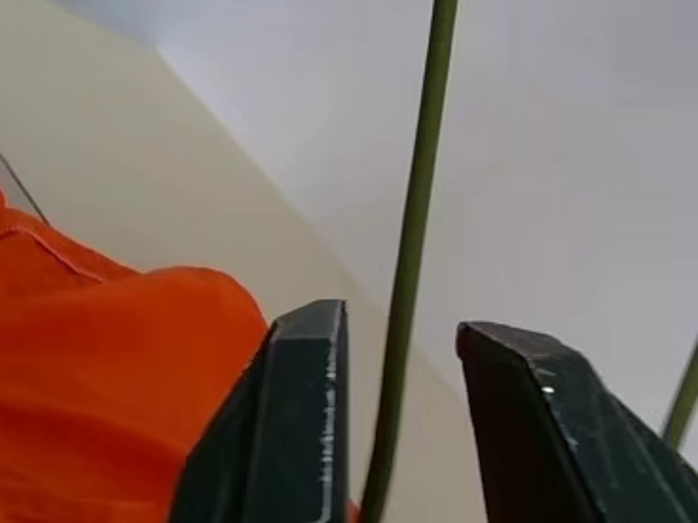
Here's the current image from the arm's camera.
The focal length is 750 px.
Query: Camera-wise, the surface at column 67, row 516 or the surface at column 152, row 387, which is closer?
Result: surface at column 67, row 516
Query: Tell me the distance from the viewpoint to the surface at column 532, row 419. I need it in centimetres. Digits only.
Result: 7.2
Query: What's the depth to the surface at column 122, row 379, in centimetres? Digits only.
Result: 26.3
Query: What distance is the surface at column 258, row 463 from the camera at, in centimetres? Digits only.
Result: 6.3
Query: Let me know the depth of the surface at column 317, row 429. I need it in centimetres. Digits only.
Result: 6.6
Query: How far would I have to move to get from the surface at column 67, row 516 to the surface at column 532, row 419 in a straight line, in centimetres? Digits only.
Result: 17.4
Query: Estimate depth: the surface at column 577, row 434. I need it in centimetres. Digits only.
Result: 6.7
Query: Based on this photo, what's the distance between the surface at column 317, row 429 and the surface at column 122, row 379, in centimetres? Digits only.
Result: 21.3
